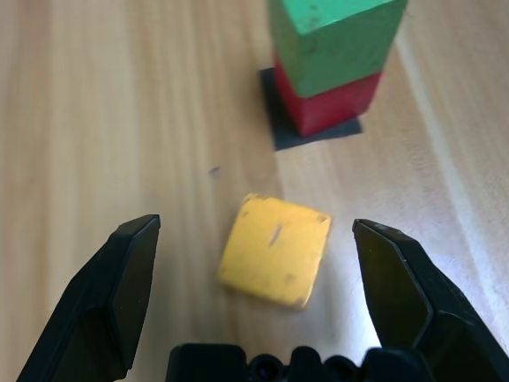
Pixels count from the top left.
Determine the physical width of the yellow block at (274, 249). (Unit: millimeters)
36 mm.
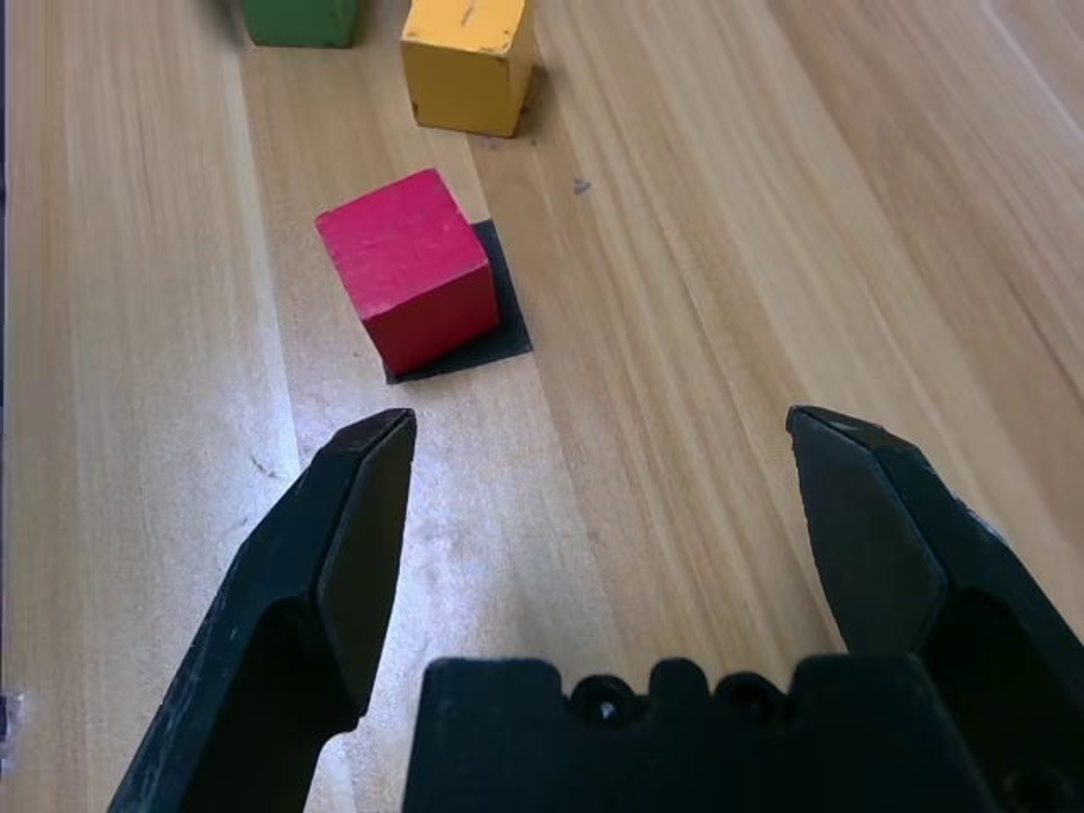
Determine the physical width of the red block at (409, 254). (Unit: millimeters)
39 mm.
